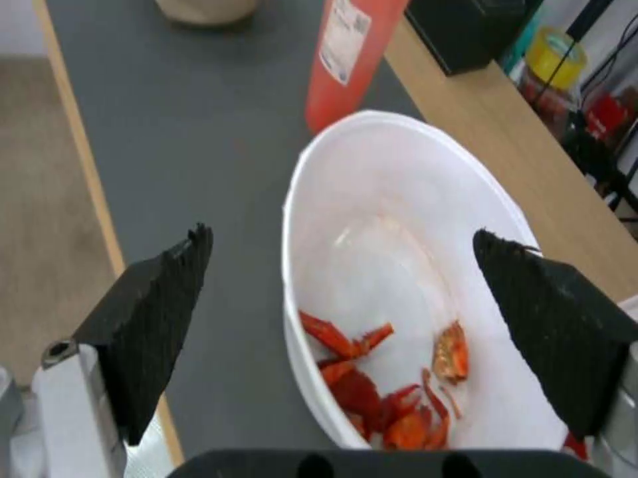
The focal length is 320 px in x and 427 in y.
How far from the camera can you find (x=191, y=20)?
1.217 feet

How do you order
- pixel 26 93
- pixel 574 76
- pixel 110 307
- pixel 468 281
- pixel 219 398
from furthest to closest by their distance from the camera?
1. pixel 26 93
2. pixel 574 76
3. pixel 468 281
4. pixel 219 398
5. pixel 110 307

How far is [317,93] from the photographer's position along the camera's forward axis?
1.143 ft

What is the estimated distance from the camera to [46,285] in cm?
85.4

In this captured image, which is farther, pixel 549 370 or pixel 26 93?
pixel 26 93

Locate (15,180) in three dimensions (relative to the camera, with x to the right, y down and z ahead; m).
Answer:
(-0.879, -0.129, 0.932)

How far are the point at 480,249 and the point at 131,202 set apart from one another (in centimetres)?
28.2

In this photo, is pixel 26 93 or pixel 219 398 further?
pixel 26 93

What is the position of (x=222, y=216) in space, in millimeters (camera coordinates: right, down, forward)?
(-92, -16, 306)

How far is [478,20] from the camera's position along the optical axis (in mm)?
476

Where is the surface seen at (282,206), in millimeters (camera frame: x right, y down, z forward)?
(-37, -25, 331)

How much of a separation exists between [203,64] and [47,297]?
0.792m

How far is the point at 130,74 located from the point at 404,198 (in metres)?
0.305

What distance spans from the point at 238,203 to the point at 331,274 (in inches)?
4.16

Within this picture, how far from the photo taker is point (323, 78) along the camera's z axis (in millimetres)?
333

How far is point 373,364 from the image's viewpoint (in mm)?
294

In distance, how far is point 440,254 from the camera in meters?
0.334

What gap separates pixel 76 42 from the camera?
338 mm

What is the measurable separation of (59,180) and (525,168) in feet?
3.945

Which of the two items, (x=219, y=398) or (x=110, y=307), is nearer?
(x=110, y=307)

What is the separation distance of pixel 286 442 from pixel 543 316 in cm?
20.7

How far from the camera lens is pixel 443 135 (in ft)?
1.007

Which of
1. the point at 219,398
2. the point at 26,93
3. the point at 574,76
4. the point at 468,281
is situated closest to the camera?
the point at 219,398
